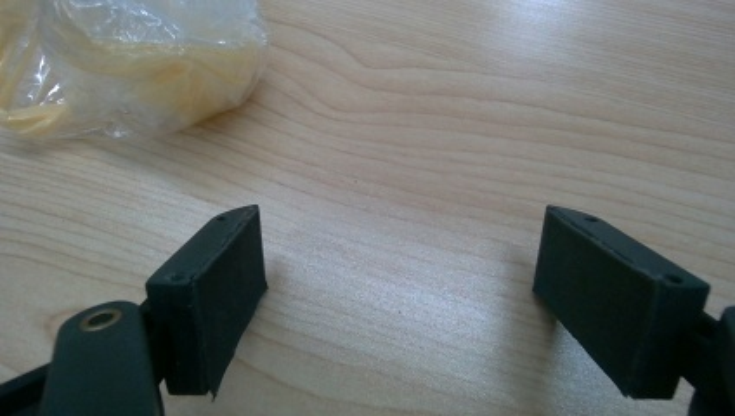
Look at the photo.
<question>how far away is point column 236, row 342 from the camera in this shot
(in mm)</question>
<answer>I'd say 74 millimetres.</answer>
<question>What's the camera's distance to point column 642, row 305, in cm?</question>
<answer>The depth is 6.2 centimetres.</answer>
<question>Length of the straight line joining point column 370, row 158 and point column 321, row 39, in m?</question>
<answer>I'd say 0.063 metres.</answer>
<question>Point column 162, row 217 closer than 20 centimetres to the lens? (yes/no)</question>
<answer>Yes.</answer>
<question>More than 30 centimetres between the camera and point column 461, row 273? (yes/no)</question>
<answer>No.</answer>
